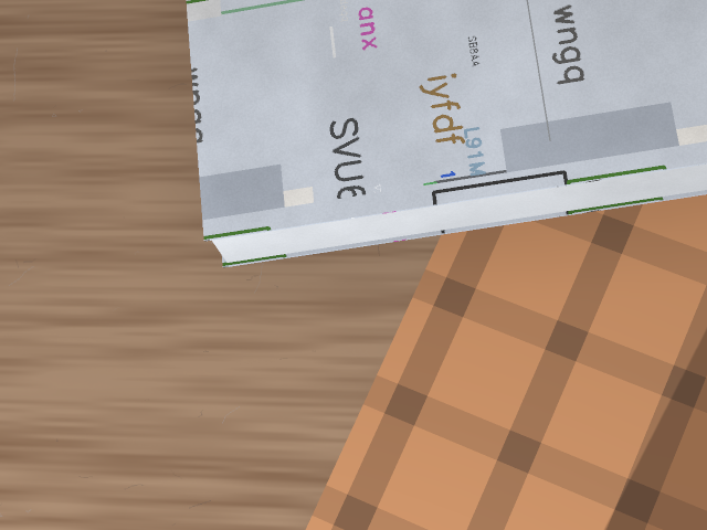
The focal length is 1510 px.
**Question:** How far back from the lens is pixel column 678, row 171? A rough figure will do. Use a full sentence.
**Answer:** Pixel column 678, row 171 sits 572 millimetres from the camera.

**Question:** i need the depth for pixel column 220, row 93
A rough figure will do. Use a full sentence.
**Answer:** Judging by eye, pixel column 220, row 93 is 603 millimetres from the camera.

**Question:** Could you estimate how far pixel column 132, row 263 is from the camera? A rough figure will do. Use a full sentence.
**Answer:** Pixel column 132, row 263 has a depth from the camera of 621 millimetres.

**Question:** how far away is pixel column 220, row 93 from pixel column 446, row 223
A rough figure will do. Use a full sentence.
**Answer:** The real-world distance between pixel column 446, row 223 and pixel column 220, row 93 is approximately 104 millimetres.

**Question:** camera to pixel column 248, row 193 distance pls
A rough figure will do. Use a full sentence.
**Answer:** The camera is separated from pixel column 248, row 193 by 587 millimetres.

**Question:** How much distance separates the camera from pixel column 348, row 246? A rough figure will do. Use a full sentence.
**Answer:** From where the picture was taken, pixel column 348, row 246 is about 607 millimetres away.

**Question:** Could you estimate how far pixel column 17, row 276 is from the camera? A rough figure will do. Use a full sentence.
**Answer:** Seen from the camera, pixel column 17, row 276 lies at a depth of 627 millimetres.

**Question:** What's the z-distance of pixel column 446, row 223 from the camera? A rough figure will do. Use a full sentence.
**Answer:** Seen from the camera, pixel column 446, row 223 lies at a depth of 597 millimetres.

